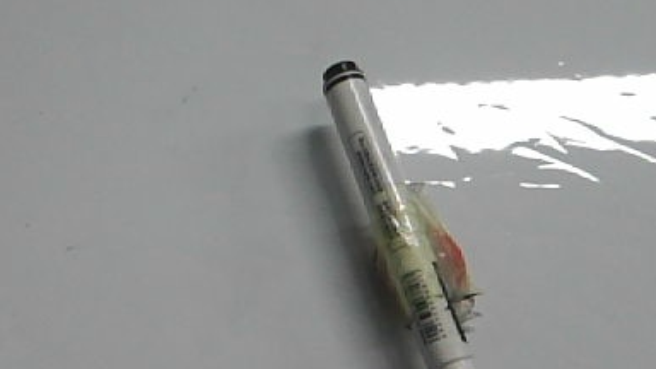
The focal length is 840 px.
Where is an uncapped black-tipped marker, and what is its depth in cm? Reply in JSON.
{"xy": [398, 246], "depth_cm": 26.9}
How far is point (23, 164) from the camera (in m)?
0.305
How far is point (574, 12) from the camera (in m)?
0.323
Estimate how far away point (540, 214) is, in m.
0.298
